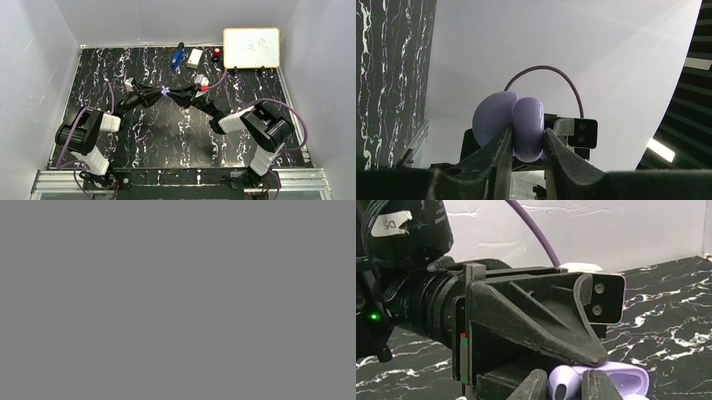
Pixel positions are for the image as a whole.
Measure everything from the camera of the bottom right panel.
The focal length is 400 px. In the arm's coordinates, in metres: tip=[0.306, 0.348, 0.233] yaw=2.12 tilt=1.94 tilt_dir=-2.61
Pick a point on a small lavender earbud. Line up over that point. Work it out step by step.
Small lavender earbud: pixel (564, 385)
Spot straight below the gripper: (565, 375)
Error right in the picture ≈ -0.001 m
Error up in the picture ≈ -0.005 m
Picture right, in the arm's axes = (cos(yaw), sin(yaw)) = (cos(2.12), sin(2.12)) = (-0.522, 0.853)
Picture up, in the arm's axes = (-sin(yaw), cos(yaw)) = (-0.853, -0.522)
Move = error right · picture right + error up · picture up = -0.001 · (-0.522, 0.853) + (-0.005) · (-0.853, -0.522) = (0.005, 0.002) m
Target = tip + move = (0.306, 0.348) + (0.005, 0.002) = (0.311, 0.350) m
Distance to move = √(0.005² + 0.002²) = 0.005 m
Already lined up (within 0.02 m)? 0.005 < 0.02, so yes
